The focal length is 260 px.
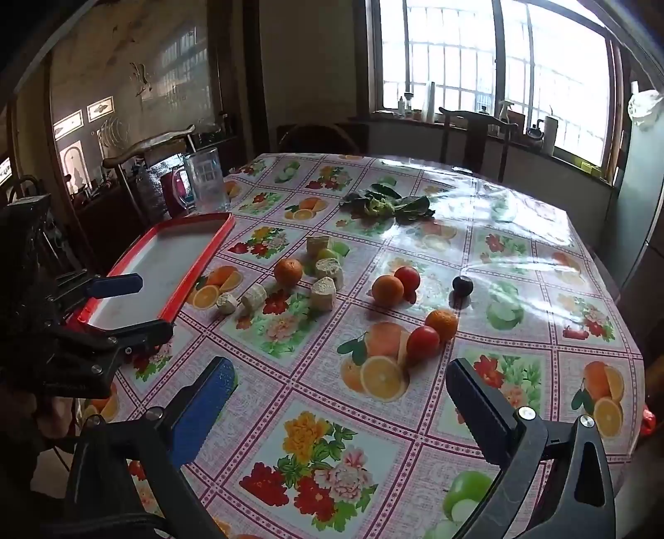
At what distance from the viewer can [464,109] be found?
126.5 cm

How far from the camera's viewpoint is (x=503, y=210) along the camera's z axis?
41.9cm

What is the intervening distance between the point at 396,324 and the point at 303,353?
10.5 cm

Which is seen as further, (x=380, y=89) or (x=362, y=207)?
(x=380, y=89)

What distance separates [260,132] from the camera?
1.675 meters

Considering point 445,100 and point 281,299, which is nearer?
point 281,299

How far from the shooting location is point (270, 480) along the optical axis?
15.3 centimetres

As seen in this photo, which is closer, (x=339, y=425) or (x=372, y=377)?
(x=339, y=425)

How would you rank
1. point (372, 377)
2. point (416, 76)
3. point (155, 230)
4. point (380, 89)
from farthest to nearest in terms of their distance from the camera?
point (380, 89), point (416, 76), point (155, 230), point (372, 377)

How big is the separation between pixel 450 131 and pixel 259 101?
137.5cm

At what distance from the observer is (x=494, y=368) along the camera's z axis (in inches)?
8.28

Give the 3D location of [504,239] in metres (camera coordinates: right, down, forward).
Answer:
(0.284, -0.080, 0.367)

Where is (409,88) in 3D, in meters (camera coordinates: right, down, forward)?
(0.489, -1.360, 1.319)

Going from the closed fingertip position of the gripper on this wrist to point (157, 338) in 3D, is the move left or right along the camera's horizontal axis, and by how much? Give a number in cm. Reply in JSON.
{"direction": "left", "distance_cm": 12.5}

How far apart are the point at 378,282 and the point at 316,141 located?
5.907ft

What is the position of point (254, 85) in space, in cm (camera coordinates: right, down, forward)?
(-62.8, -149.9, 139.5)

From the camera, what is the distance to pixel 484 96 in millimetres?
1130

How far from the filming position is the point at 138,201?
693mm

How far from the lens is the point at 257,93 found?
1.442 metres

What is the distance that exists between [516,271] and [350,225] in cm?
28.4

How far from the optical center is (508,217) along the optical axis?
400 millimetres

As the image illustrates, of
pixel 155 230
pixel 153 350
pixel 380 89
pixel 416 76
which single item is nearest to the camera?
pixel 153 350

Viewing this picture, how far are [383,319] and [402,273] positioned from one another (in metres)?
0.062

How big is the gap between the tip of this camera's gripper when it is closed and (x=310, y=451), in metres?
0.110

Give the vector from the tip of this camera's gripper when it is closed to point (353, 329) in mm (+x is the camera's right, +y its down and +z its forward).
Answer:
(15, 10, 140)

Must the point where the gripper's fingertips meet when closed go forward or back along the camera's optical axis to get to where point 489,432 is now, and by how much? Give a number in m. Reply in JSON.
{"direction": "back", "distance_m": 0.066}

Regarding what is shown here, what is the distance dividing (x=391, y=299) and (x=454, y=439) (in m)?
0.163
